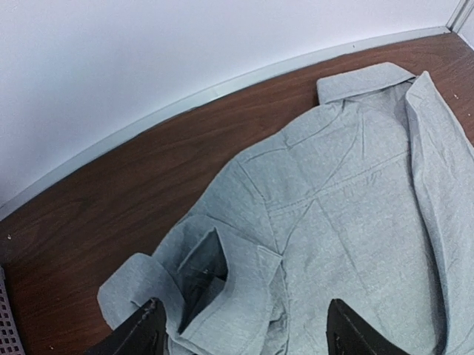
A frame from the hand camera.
**Along the gripper's forward direction, how far do the fingertips have left to the cloth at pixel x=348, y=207? Answer in a sentence.**
Moving straight along its axis, the tool tip reaches the level of the cloth after 13.3 cm.

**I need to line up with the cloth. How far sideways? Answer in a sentence.**
Centering the tool tip on the cloth calls for a sideways translation of 9.8 cm right.

